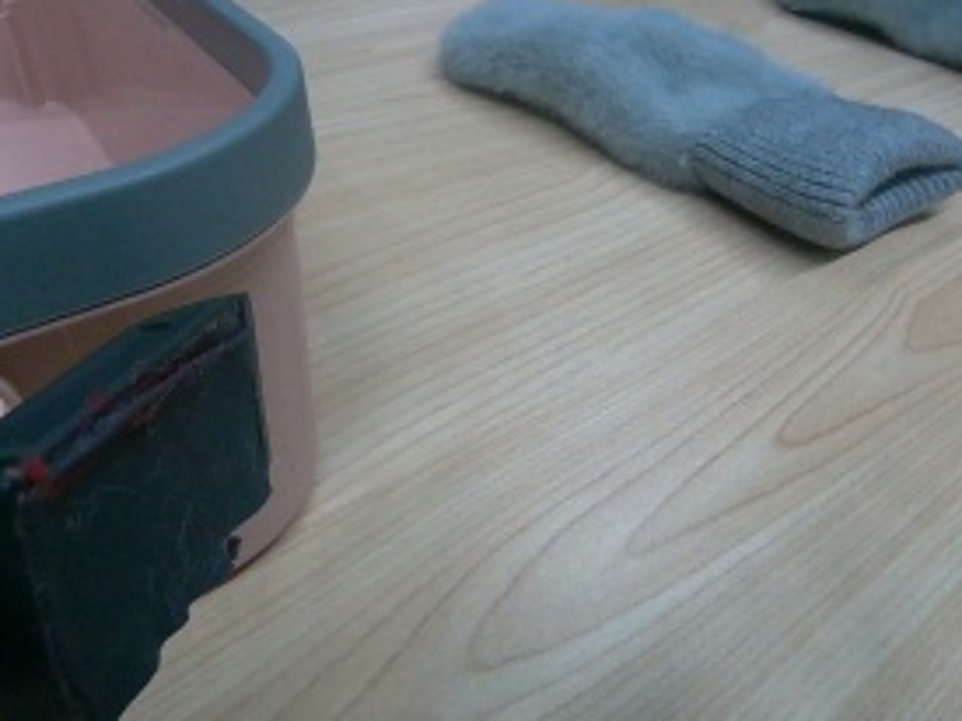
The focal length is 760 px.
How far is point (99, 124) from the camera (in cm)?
26.5
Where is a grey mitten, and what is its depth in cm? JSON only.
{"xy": [708, 117], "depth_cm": 27.1}
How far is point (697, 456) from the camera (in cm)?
17.9
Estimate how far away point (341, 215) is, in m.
0.25
